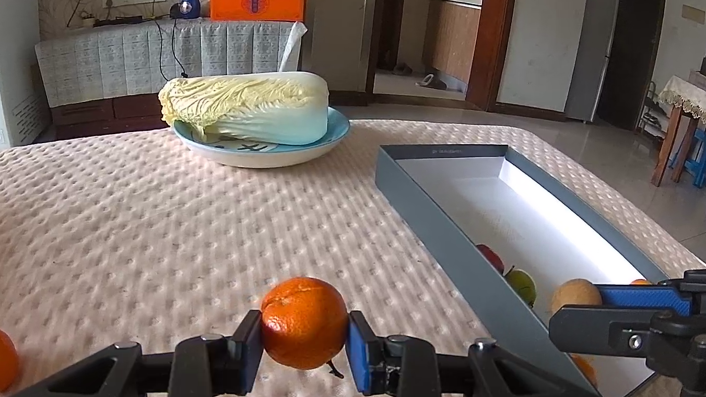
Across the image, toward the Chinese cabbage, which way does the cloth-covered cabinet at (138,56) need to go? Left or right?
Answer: right
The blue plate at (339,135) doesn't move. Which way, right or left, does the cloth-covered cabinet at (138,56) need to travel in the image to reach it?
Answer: right
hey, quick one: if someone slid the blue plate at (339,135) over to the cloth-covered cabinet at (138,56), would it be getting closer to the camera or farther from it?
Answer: farther
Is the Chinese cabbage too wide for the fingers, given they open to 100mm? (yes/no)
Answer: No
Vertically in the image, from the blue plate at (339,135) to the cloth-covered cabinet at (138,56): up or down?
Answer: up
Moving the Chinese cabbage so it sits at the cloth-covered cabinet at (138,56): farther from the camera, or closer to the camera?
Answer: farther
